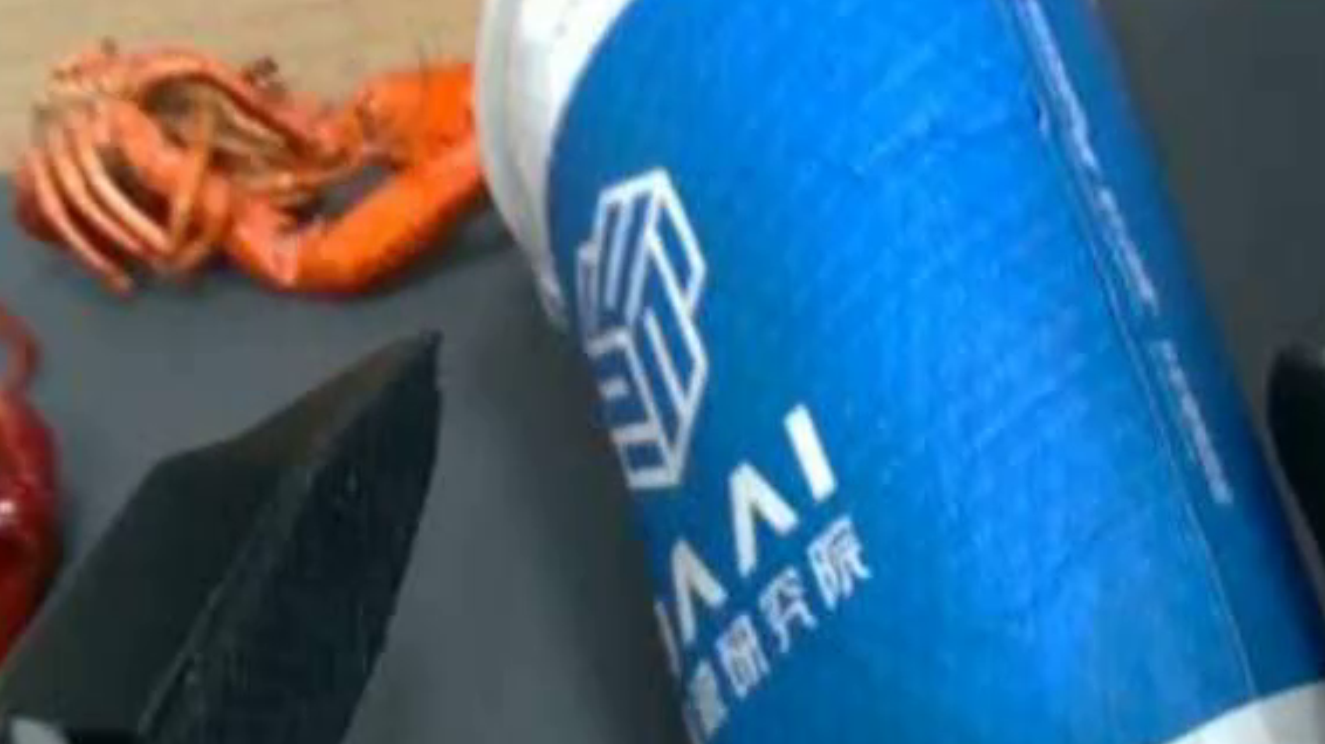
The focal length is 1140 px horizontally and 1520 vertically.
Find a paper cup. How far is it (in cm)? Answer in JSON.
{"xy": [907, 405], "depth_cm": 11.0}
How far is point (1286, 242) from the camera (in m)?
0.20
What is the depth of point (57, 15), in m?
0.31
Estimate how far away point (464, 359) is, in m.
0.21
